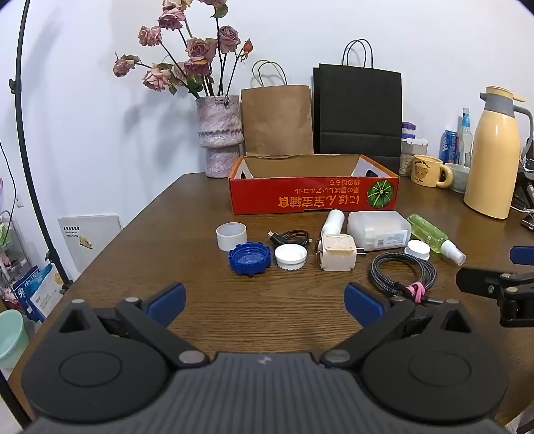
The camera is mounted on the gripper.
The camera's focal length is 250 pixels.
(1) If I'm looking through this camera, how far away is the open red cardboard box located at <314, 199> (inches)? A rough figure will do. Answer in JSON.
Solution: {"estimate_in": 18}
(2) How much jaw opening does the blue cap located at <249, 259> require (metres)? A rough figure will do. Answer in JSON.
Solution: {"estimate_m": 0.05}
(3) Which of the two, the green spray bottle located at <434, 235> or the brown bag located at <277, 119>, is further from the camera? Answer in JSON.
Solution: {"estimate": "brown bag"}
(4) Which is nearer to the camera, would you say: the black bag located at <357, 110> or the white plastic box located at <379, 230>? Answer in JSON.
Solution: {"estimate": "white plastic box"}
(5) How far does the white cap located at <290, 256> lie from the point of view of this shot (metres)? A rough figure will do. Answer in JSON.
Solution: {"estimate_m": 0.31}
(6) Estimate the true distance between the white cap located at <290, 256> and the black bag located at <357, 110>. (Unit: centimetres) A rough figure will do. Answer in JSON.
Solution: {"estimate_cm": 51}
